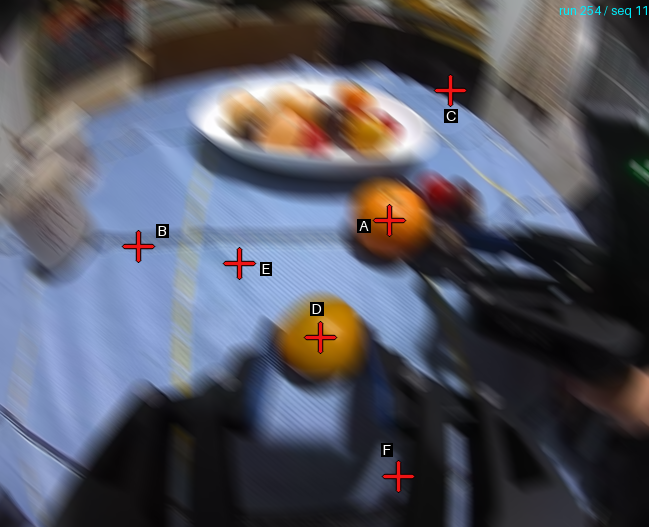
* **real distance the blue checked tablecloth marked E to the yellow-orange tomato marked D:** 3.1 in
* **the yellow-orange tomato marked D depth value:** 3.8 in
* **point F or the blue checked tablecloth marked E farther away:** the blue checked tablecloth marked E
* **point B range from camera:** 5.7 in
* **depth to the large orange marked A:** 5.5 in
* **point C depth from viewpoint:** 42.4 in
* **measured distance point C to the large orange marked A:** 59.5 in
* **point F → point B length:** 8.4 in
